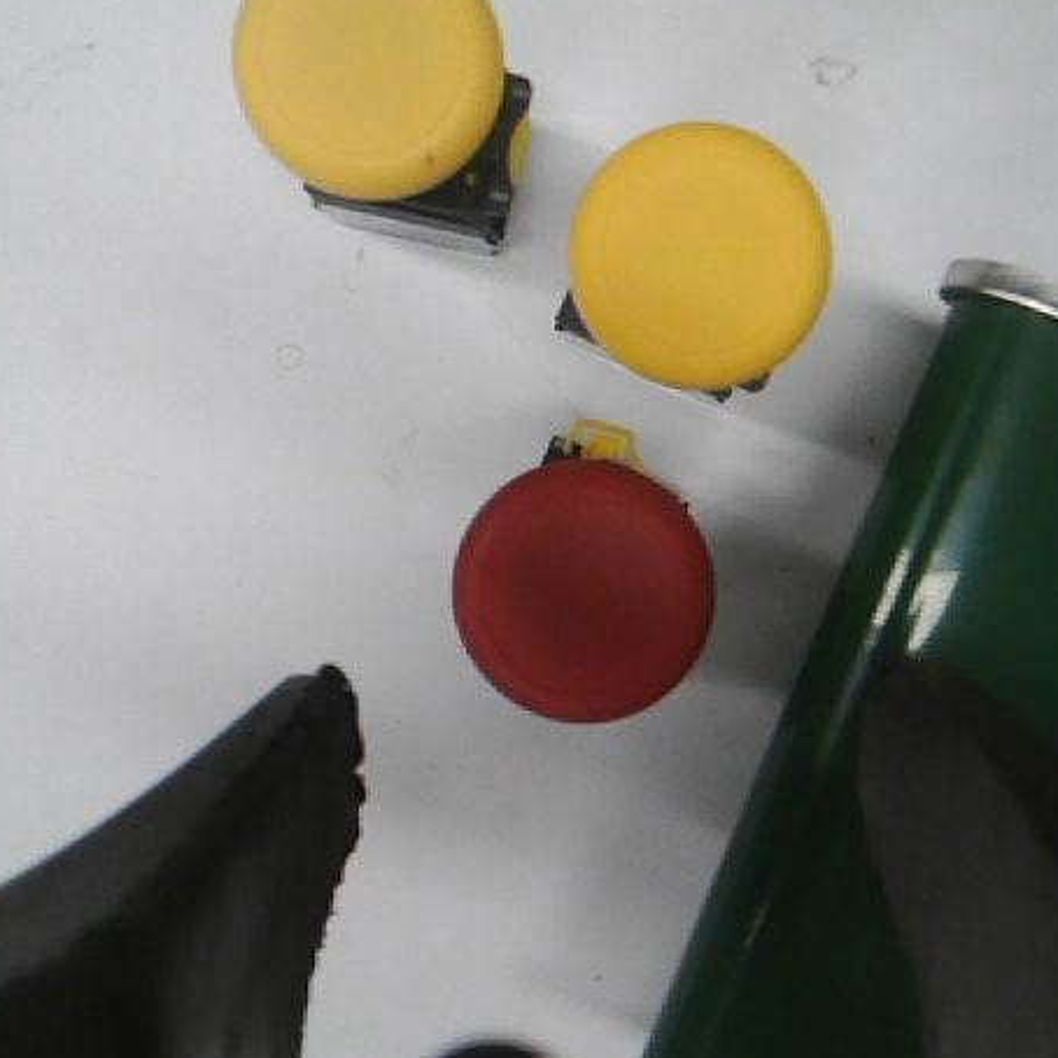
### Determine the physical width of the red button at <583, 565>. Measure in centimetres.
About 3.8 centimetres

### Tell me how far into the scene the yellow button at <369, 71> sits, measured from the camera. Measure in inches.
About 6.4 inches

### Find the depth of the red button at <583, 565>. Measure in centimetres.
About 16.8 centimetres

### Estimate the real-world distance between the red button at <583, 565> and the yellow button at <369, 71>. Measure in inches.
About 3.0 inches

